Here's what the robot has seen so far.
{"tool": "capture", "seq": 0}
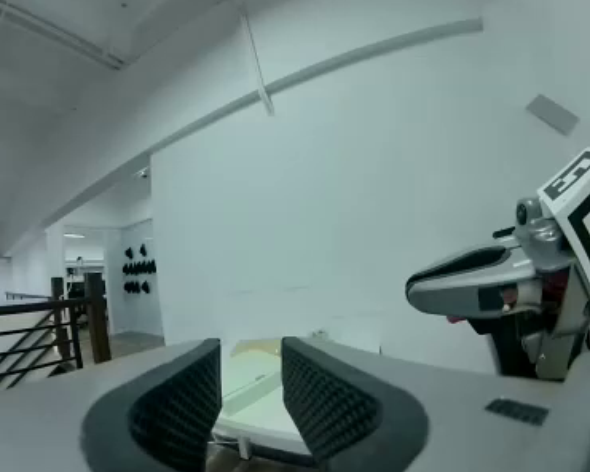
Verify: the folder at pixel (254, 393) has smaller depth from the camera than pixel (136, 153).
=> yes
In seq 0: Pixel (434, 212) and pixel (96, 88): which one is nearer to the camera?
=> pixel (434, 212)
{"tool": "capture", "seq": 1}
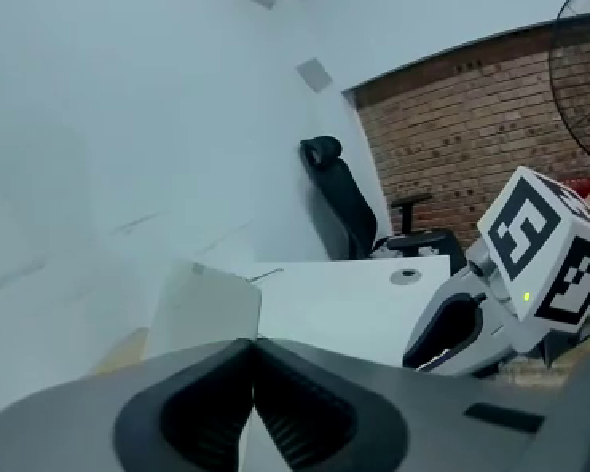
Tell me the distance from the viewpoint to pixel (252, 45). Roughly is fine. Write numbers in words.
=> one hundred four centimetres
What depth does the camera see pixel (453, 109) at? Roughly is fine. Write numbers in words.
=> one hundred thirty-four centimetres
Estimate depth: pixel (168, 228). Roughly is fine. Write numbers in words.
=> sixty-three centimetres
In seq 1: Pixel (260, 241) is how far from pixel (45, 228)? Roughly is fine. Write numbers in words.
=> seventy-two centimetres
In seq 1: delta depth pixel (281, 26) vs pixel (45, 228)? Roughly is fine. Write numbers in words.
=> ninety-three centimetres
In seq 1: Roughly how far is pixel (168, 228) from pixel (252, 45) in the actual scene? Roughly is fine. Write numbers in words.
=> one hundred eight centimetres
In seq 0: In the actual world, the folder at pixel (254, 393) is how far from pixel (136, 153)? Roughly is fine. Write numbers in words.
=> one hundred ninety-two centimetres
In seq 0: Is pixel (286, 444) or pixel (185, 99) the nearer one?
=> pixel (286, 444)
